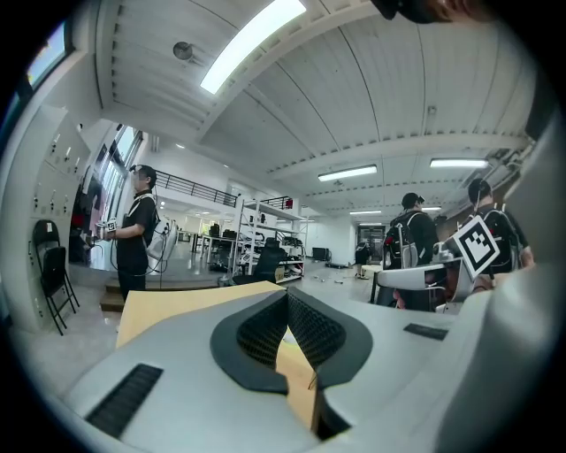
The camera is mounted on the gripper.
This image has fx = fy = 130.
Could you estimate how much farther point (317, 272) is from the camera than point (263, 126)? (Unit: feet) approximately 9.2 feet
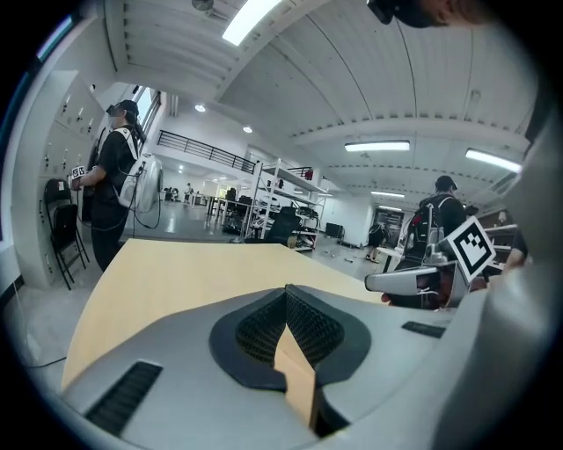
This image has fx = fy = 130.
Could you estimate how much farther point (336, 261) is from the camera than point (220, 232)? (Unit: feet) approximately 2.2 feet
